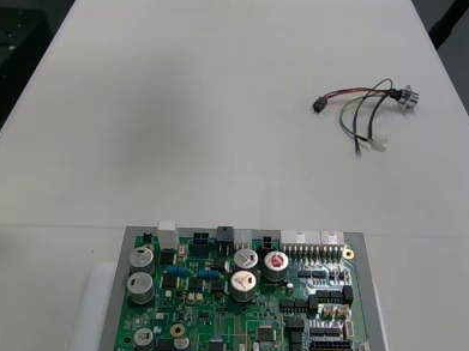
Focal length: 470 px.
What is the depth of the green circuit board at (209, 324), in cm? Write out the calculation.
Actual span ≈ 16.8 cm
Edge pixels: (119, 323), (365, 328)
Span in pixels = √((365 - 119)² + (328 - 323)²) = 246 px
Depth = focal length · actual span / span in pixels = 470 · 16.8 / 246 = 32.1 cm
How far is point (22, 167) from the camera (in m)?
0.63
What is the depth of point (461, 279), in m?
0.54
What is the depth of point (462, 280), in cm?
53.7
